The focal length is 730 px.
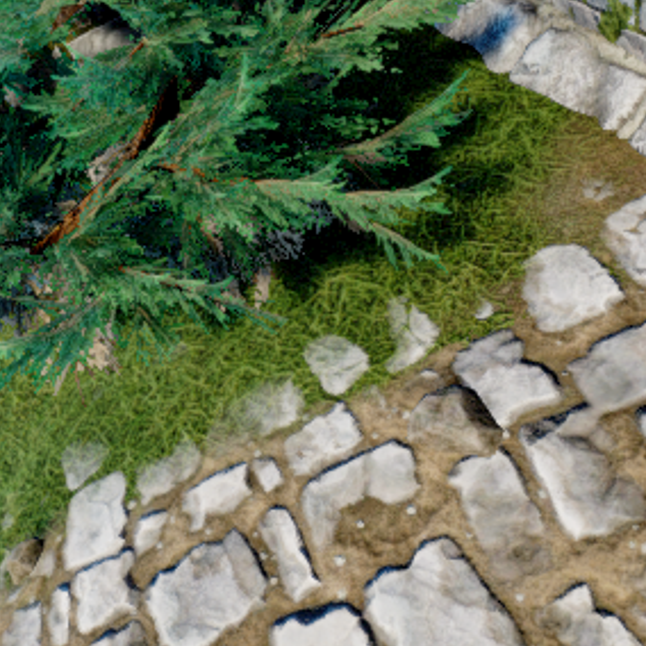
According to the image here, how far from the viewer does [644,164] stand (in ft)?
8.59

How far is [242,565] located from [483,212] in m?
1.48

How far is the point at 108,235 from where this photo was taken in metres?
2.06

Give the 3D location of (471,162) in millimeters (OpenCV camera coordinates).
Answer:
(548, -617, 2895)

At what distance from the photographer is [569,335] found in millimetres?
2285

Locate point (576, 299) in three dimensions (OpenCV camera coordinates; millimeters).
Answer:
(751, -74, 2351)

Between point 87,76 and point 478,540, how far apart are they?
5.61ft

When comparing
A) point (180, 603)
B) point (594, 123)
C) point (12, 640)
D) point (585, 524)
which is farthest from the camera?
point (594, 123)

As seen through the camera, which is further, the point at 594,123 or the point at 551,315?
the point at 594,123

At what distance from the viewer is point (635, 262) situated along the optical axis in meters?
2.36

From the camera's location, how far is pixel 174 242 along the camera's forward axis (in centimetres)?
230

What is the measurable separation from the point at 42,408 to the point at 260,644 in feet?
5.14

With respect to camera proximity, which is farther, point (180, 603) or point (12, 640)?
point (12, 640)

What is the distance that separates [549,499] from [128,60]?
73.8 inches

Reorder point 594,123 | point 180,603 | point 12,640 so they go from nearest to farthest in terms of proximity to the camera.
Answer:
1. point 180,603
2. point 12,640
3. point 594,123

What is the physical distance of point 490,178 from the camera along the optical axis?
281 centimetres

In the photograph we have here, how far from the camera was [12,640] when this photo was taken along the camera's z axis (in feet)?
7.89

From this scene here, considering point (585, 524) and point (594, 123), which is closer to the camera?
point (585, 524)

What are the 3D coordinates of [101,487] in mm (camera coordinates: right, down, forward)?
(-849, 623, 2666)

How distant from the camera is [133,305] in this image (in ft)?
6.55

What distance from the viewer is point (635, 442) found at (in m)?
2.03

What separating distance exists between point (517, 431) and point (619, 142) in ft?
3.92

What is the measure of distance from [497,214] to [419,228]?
275 mm
